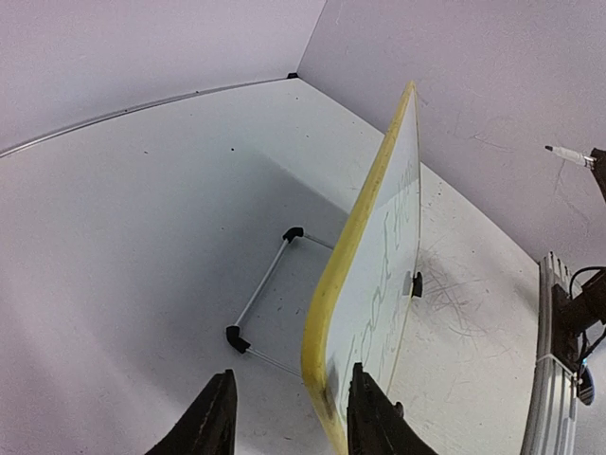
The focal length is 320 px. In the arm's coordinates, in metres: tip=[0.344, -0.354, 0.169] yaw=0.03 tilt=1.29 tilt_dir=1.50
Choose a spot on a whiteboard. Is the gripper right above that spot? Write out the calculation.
Whiteboard: pixel (356, 318)
Where the gripper would land: (296, 385)
Gap right in the image ≈ 0.019 m
Gap up in the image ≈ 0.022 m
Image right, in the arm's axes = (cos(yaw), sin(yaw)) = (cos(0.03), sin(0.03)) = (1.000, 0.030)
Image up, in the arm's axes = (-sin(yaw), cos(yaw)) = (-0.030, 1.000)
Move = gap right × image right + gap up × image up = 0.019 × (1.000, 0.030) + 0.022 × (-0.030, 1.000) = (0.018, 0.023) m
Target = tip + move = (0.344, -0.354) + (0.018, 0.023) = (0.362, -0.331) m
Distance to move = √(0.018² + 0.023²) = 0.029 m
Lined up (within 0.02 m)? 0.029 ≥ 0.02, so no
